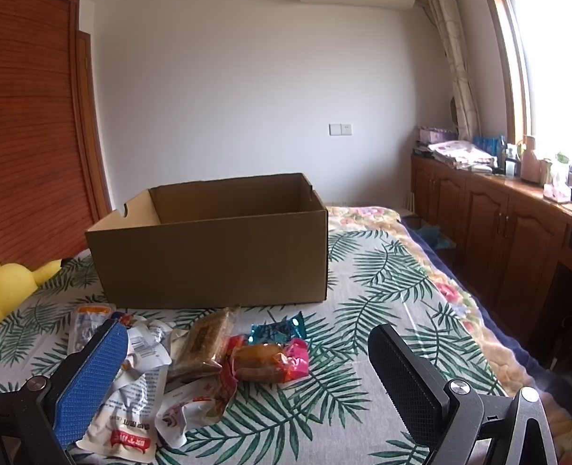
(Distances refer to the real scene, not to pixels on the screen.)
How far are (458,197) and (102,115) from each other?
8.748 ft

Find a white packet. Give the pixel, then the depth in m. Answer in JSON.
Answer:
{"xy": [129, 417], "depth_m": 0.188}

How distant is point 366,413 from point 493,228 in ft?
4.63

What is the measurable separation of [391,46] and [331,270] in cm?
216.5

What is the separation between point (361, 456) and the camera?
165mm

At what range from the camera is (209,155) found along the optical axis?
209.0 cm

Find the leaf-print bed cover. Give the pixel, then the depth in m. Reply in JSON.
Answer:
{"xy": [374, 316], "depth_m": 0.326}

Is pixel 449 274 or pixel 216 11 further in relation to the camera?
pixel 216 11

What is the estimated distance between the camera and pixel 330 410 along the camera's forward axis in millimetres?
211

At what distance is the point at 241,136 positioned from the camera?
2.05 m

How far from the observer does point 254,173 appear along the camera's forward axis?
2156 mm

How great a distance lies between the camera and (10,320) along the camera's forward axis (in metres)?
0.29

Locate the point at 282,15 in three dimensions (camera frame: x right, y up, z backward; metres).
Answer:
(0.034, 1.602, -1.717)

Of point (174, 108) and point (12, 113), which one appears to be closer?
point (12, 113)

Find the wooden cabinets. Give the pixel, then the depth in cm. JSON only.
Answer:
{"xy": [491, 228], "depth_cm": 121.9}

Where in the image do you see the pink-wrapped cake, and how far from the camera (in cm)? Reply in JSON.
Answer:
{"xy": [269, 362], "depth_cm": 23.2}

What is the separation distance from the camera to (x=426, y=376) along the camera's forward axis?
0.234ft

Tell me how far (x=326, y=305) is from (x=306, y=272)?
52 mm

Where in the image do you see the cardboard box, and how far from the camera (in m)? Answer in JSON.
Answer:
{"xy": [217, 262], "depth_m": 0.327}

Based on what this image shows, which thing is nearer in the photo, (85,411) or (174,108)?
(85,411)

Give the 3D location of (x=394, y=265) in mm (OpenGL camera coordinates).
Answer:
(172, -50, -436)

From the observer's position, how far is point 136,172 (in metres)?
2.10
